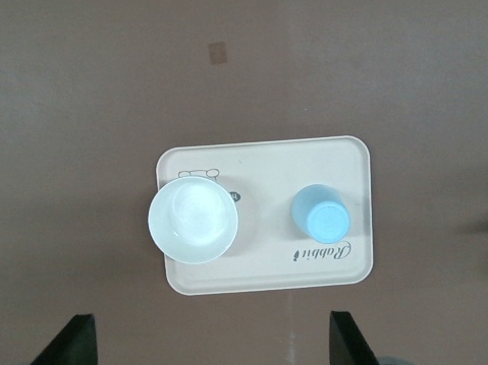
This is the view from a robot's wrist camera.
To get the blue cup out of the picture by the shortest sideways route, do I slide it left or right?
right
Which side of the blue cup do I put my fingers on to slide it farther from the gripper, right or left, in the camera view?
left
